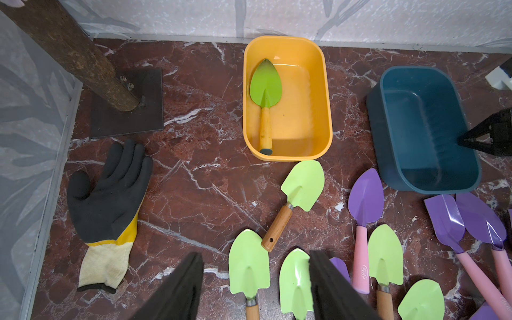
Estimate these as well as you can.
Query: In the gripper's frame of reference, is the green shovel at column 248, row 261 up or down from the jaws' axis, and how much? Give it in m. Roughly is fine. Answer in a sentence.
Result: The up/down offset of the green shovel at column 248, row 261 from the tool axis, in gripper coordinates, is 0.22 m down.
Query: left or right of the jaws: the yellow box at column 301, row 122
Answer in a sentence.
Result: To grasp the yellow box at column 301, row 122, the jaws have to slide right.
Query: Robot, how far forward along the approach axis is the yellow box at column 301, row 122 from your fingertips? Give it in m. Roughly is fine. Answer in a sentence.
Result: In the gripper's forward direction, the gap from the tips to the yellow box at column 301, row 122 measures 0.33 m.
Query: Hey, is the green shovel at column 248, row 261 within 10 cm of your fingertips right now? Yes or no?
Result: No.
